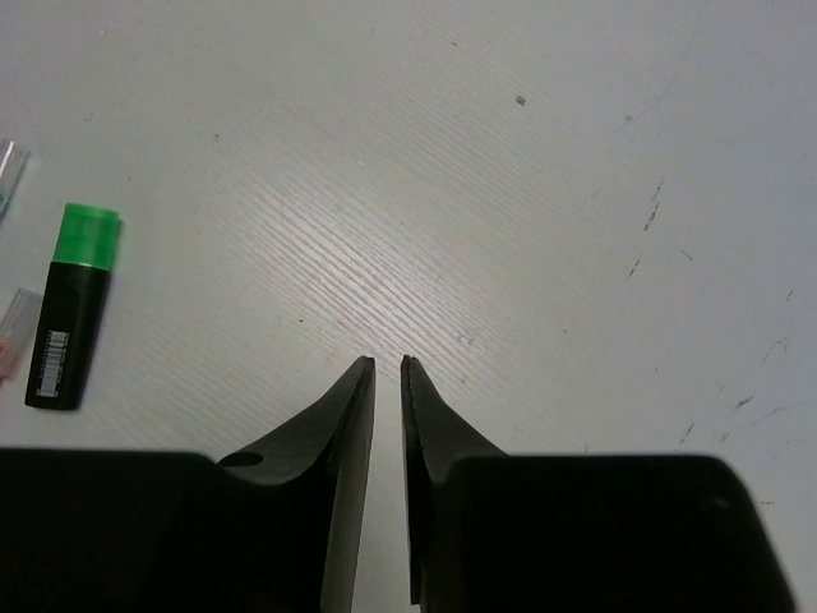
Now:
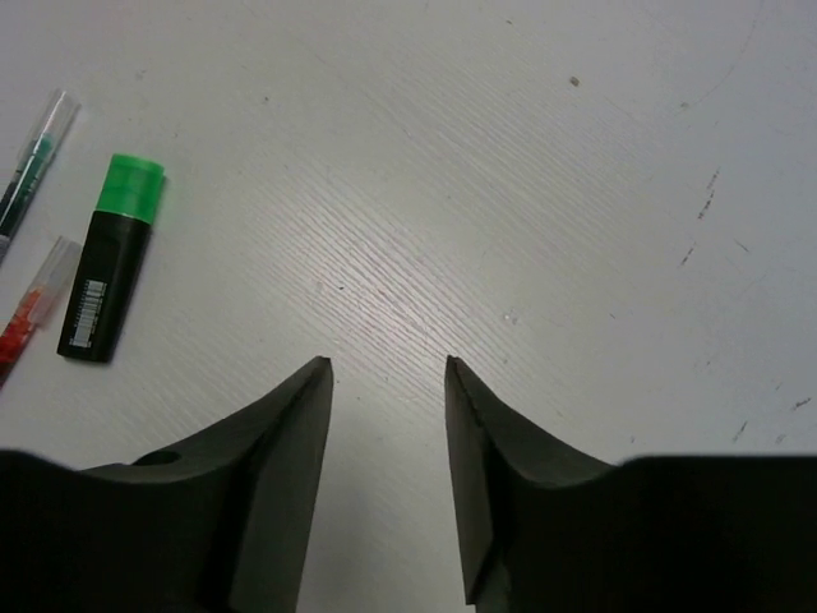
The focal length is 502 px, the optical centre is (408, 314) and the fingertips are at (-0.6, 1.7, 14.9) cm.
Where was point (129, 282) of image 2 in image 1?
[91, 330]
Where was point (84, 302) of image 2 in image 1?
[48, 352]
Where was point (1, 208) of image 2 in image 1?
out of view
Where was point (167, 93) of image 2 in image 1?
[117, 136]
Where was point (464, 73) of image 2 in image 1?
[412, 98]
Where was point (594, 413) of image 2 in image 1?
[550, 426]
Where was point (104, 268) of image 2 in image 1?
[65, 319]
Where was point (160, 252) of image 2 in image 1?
[121, 297]
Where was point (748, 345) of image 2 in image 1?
[693, 350]
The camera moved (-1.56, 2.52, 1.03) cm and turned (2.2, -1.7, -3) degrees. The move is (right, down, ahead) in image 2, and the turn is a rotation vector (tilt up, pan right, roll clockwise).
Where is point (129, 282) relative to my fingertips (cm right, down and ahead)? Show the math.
Match in image 1: (91, 330)
Lens distortion: small
Corrected for the turn = (91, 330) rotated by (-2.2, 1.7, 3) degrees = (110, 333)
Disparity in y = 333 - 282 = 51 px
Pixels from centre = 333 - 314 = 19 px
Depth = (focal length * move down - pixels from centre * move ahead) / disparity = (502 * 2.52 - 19 * 1.03) / 51 = (1265.04 - 19.57) / 51 = 1245.47 / 51 = 24.4 cm
Right of the camera ≈ -13.7 cm
Down from the camera ≈ -1.5 cm
From the fingertips = (right, down, depth) - fingertips = (-13.7, -1.5, 24.4) - (-0.6, 1.7, 14.9) = (-13.1, -3.2, 9.5) cm
Would the fingertips close on that exact spot? no
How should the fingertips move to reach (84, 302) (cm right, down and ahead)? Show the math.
Match in image 1: (48, 352)
Lens distortion: small
Corrected for the turn = (48, 352) rotated by (-2.2, 1.7, 3) degrees = (67, 352)
Disparity in y = 352 - 302 = 50 px
Pixels from centre = 352 - 314 = 38 px
Depth = (focal length * move down - pixels from centre * move ahead) / disparity = (502 * 2.52 - 38 * 1.03) / 50 = (1265.04 - 39.14) / 50 = 1225.9 / 50 = 24.5 cm
Right of the camera ≈ -16.0 cm
Down from the camera ≈ -0.6 cm
From the fingertips = (right, down, depth) - fingertips = (-16.0, -0.6, 24.5) - (-0.6, 1.7, 14.9) = (-15.4, -2.3, 9.6) cm
Would the fingertips close on that exact spot? no
